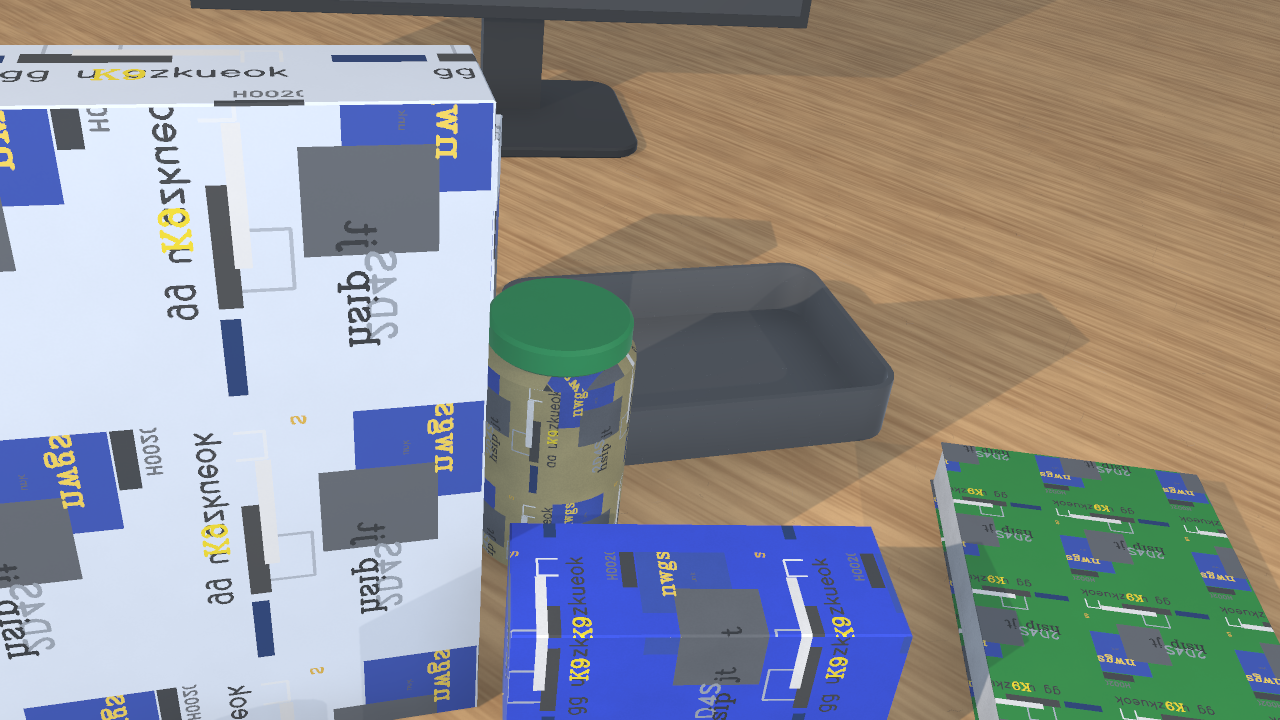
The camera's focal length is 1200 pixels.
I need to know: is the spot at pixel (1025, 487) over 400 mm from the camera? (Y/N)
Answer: Y
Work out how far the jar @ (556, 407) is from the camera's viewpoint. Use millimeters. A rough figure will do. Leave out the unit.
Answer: 567
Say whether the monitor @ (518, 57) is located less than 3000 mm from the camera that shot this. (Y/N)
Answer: Y
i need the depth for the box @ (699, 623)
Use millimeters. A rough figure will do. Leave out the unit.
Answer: 483
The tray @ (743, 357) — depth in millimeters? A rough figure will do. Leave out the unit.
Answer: 825
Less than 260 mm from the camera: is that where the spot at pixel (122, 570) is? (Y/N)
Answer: N
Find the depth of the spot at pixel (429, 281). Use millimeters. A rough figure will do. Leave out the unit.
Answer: 425
